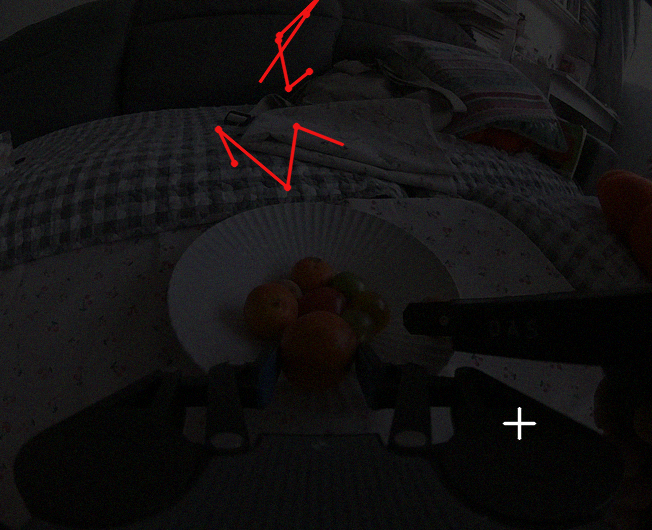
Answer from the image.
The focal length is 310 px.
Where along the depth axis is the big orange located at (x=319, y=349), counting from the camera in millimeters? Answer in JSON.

{"estimate_mm": 129}

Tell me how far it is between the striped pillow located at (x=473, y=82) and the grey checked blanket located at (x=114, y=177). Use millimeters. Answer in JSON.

{"estimate_mm": 642}

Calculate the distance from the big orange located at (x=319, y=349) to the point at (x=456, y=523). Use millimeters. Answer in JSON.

{"estimate_mm": 97}

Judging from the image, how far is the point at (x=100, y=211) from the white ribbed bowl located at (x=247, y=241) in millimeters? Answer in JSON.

{"estimate_mm": 185}

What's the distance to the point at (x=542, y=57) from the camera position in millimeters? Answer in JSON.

{"estimate_mm": 1092}

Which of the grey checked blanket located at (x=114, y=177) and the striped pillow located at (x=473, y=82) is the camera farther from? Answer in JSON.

{"estimate": "striped pillow"}

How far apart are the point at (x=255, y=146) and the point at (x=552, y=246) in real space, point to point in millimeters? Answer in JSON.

{"estimate_mm": 388}

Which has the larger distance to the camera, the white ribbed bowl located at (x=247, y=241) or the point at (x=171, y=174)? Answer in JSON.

{"estimate": "point at (x=171, y=174)"}

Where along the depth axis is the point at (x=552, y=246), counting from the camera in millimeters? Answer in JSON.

{"estimate_mm": 308}

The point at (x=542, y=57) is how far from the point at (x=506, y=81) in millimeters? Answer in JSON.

{"estimate_mm": 1223}

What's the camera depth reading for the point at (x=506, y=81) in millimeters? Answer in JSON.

{"estimate_mm": 506}

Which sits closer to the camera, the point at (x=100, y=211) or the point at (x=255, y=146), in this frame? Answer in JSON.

{"estimate": "point at (x=100, y=211)"}

